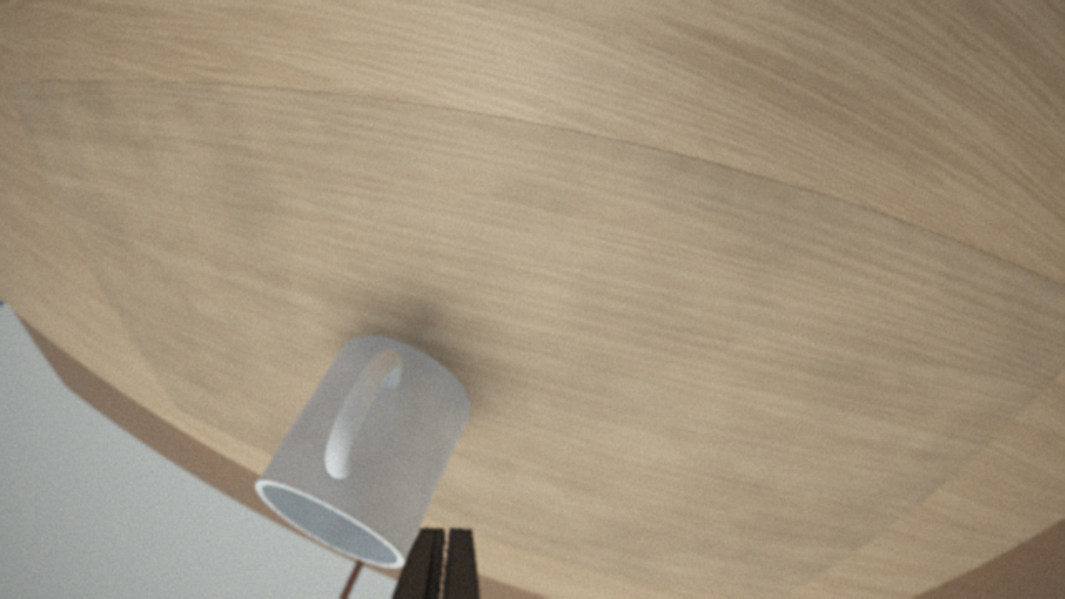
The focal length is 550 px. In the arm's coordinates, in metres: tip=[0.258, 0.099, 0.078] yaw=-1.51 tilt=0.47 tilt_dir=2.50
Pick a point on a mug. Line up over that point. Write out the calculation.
Mug: pixel (381, 450)
Where the gripper would land: (552, 274)
Offset right in the image ≈ -0.061 m
Offset up in the image ≈ -0.074 m
Image right, in the arm's axes = (cos(yaw), sin(yaw)) = (cos(-1.51), sin(-1.51)) = (0.061, -0.998)
Image up, in the arm's axes = (-sin(yaw), cos(yaw)) = (0.998, 0.061)
Move = offset right * image right + offset up * image up = -0.061 * (0.061, -0.998) + (-0.074) * (0.998, 0.061) = (-0.078, 0.056) m
Goal = tip + move = (0.258, 0.099) + (-0.078, 0.056) = (0.180, 0.155) m
Distance to move = sqrt((-0.078)^2 + 0.056^2) = 0.096 m
Lined up before moving (within 0.02 m)? 0.096 >= 0.02, so no
